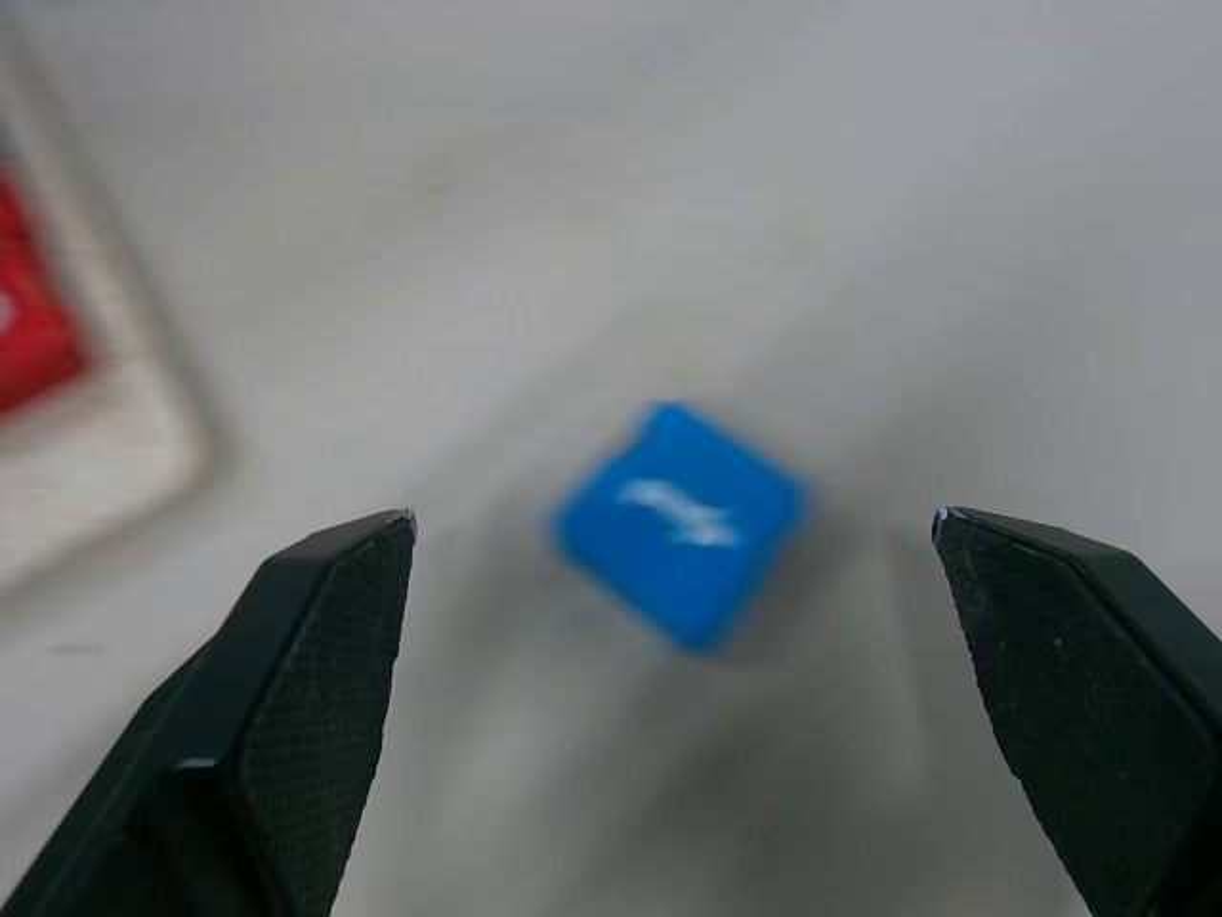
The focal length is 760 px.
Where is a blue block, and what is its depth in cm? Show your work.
Position in the image: (680, 522)
Endpoints: (622, 596), (744, 444)
Apparent span = sqrt((744 - 622)^2 + (596 - 444)^2) = 195 px
Real span: about 3.2 cm
Distance from the camera = focal length * real span / apparent span = 760 * 3.2 / 195 = 12.5 cm
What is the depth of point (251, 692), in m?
0.060
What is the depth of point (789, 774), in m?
0.112
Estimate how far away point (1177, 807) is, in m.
0.060
